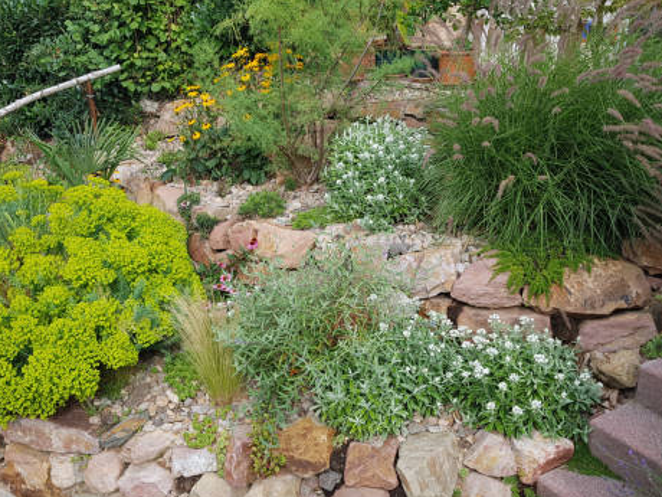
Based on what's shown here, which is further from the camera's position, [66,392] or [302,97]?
[302,97]

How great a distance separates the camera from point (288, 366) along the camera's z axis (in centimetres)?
328

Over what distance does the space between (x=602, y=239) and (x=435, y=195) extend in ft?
3.70

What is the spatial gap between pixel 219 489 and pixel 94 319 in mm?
1169

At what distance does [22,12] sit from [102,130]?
1863 millimetres

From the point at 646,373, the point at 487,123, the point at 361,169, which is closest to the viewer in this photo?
the point at 646,373

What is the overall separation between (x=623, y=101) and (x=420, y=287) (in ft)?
5.06

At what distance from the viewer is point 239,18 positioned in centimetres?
526

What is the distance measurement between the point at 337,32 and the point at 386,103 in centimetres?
90

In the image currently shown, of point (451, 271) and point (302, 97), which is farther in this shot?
point (302, 97)

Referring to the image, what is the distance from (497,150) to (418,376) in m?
1.45

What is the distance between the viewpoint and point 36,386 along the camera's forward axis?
3239 millimetres

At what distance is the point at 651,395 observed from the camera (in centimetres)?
308

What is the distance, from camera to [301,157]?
516 centimetres

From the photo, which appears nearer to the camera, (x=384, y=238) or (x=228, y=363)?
(x=228, y=363)

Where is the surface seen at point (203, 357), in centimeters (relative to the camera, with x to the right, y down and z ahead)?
(-71, 61, 341)

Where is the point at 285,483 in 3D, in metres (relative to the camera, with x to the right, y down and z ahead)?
(-0.23, 1.19, 3.10)

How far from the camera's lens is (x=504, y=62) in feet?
13.0

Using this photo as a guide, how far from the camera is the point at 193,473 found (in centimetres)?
324

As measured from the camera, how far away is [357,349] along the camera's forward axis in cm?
324

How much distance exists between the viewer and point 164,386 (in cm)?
370

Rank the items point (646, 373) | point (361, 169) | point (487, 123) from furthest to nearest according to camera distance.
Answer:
point (361, 169) > point (487, 123) > point (646, 373)

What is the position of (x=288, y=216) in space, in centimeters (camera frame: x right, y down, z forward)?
(-32, -24, 464)
